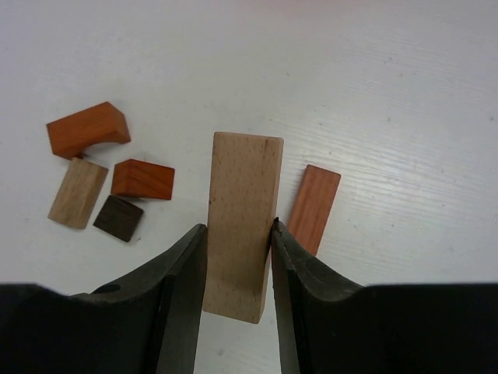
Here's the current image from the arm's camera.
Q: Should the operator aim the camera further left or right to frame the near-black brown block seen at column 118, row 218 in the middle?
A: left
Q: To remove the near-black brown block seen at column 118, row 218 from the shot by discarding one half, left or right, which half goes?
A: left
